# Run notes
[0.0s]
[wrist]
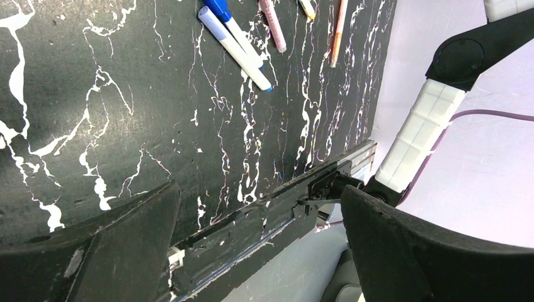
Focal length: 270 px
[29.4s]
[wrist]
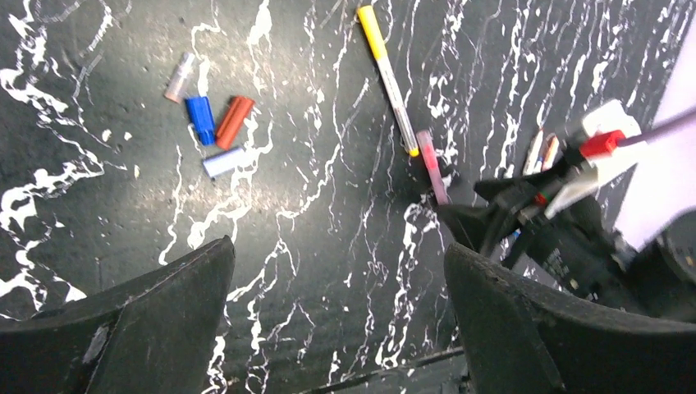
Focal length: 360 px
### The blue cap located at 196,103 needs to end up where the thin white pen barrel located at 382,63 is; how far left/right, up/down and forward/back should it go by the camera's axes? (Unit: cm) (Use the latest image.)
right: 13.1 cm, then up: 5.1 cm, then forward: 6.6 cm

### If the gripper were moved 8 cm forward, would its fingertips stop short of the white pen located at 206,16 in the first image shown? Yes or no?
yes

